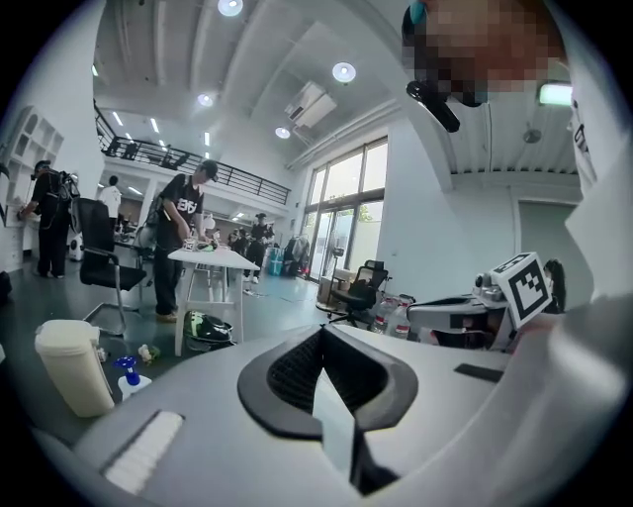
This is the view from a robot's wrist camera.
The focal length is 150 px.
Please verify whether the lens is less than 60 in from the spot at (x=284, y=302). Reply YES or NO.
NO
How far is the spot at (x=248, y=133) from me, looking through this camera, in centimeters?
~476.8 cm
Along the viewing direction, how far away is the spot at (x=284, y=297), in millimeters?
~2683 mm
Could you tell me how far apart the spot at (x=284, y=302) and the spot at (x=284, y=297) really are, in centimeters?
~24.7 cm
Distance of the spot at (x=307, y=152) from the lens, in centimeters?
~482.9 cm
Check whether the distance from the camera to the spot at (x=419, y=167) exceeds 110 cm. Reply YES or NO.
YES
